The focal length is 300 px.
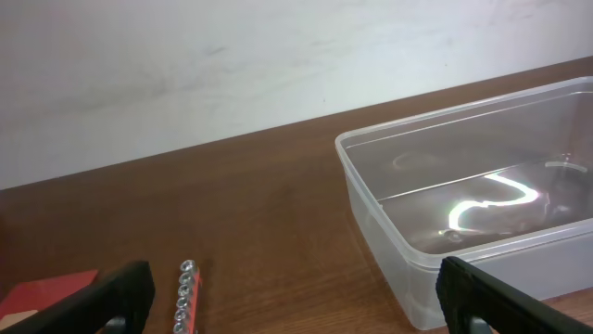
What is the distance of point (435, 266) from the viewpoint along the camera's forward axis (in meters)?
0.19

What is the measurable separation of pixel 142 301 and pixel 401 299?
0.721 feet

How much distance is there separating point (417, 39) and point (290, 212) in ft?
1.47

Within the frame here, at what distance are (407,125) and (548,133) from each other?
19.0 cm

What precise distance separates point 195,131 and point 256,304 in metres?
0.41

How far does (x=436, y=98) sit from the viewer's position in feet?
2.02

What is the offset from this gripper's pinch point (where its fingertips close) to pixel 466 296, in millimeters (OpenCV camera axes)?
(46, 1, -15)

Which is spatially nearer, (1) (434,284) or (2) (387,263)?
(1) (434,284)

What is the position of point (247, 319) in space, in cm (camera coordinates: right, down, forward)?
(-4.5, 13.8, 27.2)

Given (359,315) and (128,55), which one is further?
(128,55)

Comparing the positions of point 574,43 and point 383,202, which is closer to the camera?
point 383,202

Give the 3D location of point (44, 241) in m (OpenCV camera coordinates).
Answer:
(-0.360, 0.105, 0.424)

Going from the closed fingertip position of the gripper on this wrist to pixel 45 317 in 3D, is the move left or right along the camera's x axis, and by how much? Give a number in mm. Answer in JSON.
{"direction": "left", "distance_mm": 50}

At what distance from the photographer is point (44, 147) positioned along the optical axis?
0.57 meters

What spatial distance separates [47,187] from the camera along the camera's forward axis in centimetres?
57.1

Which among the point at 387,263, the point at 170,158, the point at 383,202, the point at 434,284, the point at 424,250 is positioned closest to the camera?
the point at 434,284

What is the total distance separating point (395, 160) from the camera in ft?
1.14

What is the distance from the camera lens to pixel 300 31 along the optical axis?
1.807 ft

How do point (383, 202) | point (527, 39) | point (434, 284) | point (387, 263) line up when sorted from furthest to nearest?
1. point (527, 39)
2. point (383, 202)
3. point (387, 263)
4. point (434, 284)

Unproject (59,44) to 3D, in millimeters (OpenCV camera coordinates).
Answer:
(-396, -206, 495)

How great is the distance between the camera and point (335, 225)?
1.158ft

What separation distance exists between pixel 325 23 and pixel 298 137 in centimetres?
21.5

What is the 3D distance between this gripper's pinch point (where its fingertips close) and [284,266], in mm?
231

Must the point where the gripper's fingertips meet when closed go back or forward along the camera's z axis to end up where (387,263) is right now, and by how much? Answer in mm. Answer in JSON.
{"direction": "forward", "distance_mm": 161}

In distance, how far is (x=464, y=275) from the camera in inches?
3.19

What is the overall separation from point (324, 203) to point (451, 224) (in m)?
0.15

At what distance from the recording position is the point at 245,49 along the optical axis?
549 millimetres
